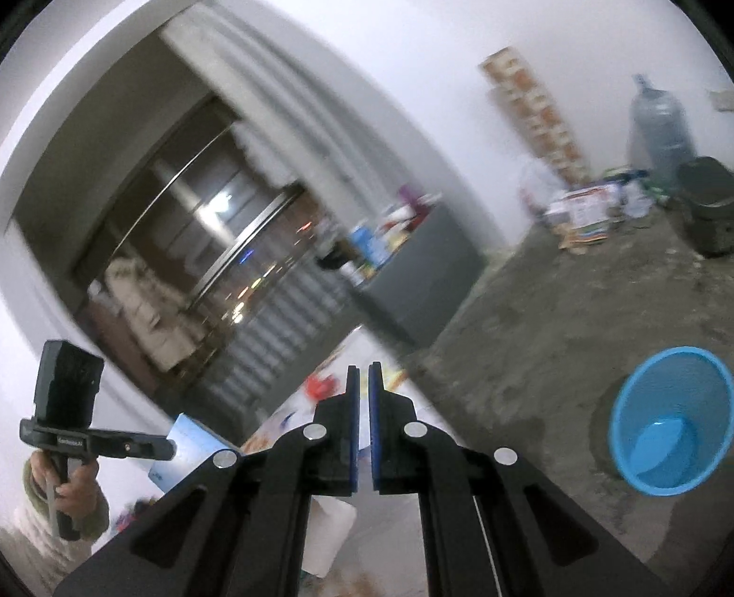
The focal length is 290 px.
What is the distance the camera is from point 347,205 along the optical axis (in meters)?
1.422

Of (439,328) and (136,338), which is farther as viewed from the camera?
(136,338)

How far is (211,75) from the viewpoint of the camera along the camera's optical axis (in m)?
1.046

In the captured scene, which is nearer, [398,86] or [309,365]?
[398,86]

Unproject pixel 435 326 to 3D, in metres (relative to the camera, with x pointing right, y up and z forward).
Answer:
(0.303, -0.123, 1.267)

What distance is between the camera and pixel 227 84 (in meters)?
1.089

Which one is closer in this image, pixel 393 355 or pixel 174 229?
pixel 393 355

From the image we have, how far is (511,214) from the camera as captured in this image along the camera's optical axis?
1.262 meters

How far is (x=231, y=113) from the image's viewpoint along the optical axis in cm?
206.0

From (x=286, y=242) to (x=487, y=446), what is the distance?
87.24 inches

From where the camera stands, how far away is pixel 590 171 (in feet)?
3.433

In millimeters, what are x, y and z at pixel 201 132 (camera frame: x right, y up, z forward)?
(-1508, 1536, 2028)

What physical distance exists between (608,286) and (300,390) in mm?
984

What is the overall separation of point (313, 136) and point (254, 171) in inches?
53.02

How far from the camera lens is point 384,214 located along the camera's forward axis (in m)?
1.441

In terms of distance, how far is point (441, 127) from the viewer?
110.5cm

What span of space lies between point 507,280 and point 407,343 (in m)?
0.574
